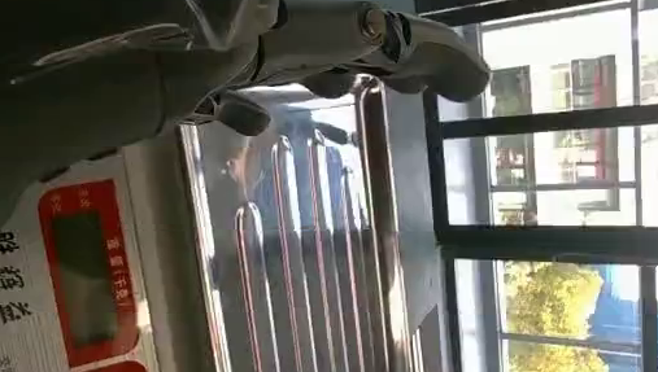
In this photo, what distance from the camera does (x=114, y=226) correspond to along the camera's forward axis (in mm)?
188

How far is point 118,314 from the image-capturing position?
0.625ft

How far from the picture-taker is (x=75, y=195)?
181mm

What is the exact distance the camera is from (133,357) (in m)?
0.194

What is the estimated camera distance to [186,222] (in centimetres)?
20.4

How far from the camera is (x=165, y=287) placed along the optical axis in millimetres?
201

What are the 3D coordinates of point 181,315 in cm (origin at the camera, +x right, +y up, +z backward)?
(-5.6, -4.9, -20.5)

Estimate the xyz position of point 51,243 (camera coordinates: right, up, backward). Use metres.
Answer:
(-0.092, -0.019, -0.178)

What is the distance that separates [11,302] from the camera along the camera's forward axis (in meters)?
0.172

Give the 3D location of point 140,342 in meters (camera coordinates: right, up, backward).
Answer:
(-0.068, -0.057, -0.196)

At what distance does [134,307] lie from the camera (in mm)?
194

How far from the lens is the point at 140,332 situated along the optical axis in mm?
196
